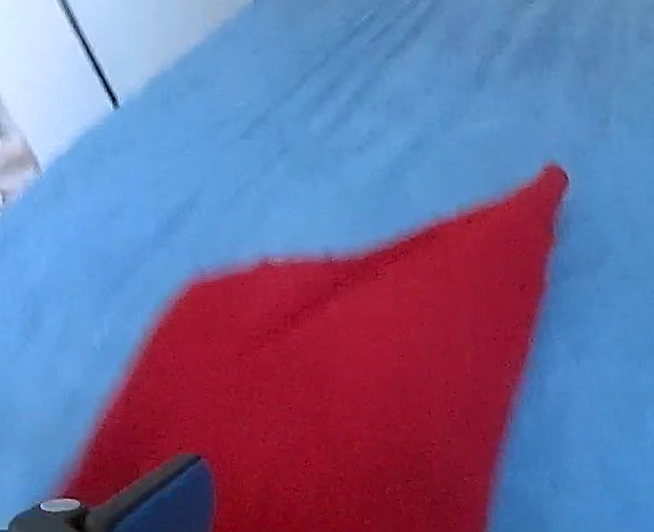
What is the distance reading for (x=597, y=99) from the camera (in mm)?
489

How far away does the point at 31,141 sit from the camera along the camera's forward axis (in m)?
1.053

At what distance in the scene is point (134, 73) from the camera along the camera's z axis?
1254 mm

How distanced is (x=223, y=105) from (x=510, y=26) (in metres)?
0.329

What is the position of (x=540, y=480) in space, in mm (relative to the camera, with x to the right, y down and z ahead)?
(82, 83, 266)

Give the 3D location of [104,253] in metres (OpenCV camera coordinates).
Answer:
(-0.196, -0.012, 0.620)

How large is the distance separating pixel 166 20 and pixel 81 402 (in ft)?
3.453

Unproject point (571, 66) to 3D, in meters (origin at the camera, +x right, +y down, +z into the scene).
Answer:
(0.194, -0.165, 0.553)

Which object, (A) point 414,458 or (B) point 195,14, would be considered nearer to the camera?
(A) point 414,458

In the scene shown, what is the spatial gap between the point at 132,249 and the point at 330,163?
0.183 metres

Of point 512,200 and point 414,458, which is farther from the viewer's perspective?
point 512,200

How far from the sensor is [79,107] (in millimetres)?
1134

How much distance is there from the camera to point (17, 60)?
40.50 inches

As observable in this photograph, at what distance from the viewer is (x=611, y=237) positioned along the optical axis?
0.363 m

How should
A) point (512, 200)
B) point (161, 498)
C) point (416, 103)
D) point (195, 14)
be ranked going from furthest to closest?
1. point (195, 14)
2. point (416, 103)
3. point (512, 200)
4. point (161, 498)

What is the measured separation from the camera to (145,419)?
385 millimetres

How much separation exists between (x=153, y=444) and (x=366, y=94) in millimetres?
420

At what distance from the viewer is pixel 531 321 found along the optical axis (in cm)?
32.5

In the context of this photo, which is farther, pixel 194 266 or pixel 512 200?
pixel 194 266

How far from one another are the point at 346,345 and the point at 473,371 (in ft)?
0.245

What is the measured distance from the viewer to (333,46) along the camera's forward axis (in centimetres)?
85.0

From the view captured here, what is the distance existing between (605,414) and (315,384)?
14.1 cm

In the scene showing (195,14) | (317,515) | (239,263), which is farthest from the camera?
(195,14)
